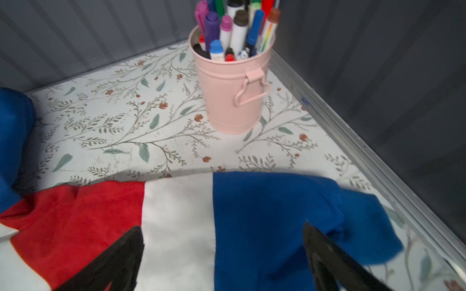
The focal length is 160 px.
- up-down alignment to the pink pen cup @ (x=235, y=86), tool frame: up: 6.0 centimetres
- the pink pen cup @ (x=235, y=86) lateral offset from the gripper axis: right: 0.8 centimetres
